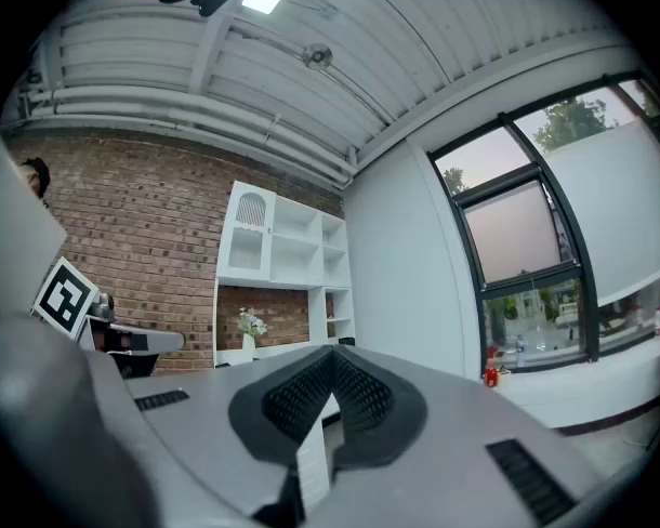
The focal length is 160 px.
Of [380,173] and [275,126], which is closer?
[275,126]

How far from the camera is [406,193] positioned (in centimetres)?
137.5

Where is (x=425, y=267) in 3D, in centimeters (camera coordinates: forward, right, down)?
(115.7, 73.9, 2.8)

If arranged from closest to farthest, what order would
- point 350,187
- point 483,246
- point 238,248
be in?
point 238,248 < point 483,246 < point 350,187

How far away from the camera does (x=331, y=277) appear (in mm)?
1478

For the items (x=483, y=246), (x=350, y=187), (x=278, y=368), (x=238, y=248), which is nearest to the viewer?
(x=278, y=368)

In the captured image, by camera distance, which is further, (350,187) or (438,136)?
(350,187)

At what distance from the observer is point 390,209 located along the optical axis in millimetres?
1491

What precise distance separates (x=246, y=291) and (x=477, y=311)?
171.7cm

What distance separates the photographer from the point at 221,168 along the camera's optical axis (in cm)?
118.4

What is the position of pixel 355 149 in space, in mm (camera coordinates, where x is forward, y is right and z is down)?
(1806, 316, -1437)

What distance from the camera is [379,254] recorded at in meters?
1.516

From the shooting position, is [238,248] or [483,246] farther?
[483,246]

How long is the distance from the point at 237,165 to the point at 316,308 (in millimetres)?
1492

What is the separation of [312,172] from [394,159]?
905 mm

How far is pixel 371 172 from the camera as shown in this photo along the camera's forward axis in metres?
1.751

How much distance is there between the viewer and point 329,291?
141.3cm

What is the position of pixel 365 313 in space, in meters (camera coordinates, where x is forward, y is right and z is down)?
(1.523, 0.339, 0.476)

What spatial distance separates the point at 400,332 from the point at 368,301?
421 millimetres

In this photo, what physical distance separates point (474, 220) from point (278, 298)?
1.819 metres

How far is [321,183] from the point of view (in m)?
1.894

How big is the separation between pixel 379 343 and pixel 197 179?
6.865 ft

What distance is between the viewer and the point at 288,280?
1026mm
